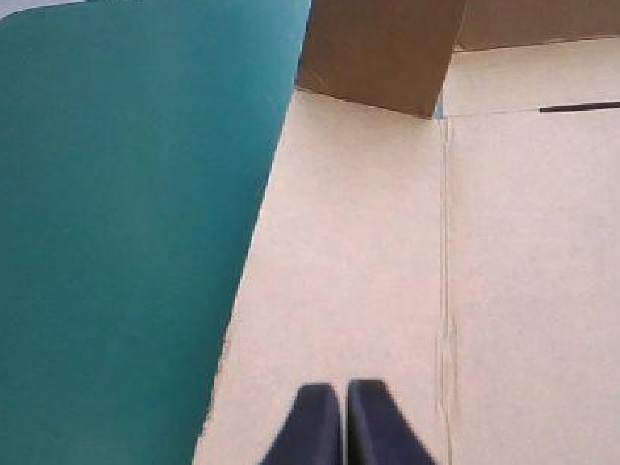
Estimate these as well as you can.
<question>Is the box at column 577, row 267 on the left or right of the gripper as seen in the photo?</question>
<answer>right</answer>
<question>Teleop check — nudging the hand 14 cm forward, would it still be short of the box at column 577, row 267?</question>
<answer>yes</answer>
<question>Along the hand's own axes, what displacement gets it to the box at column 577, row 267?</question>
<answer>right by 12.2 cm, down by 7.7 cm, forward by 24.9 cm</answer>
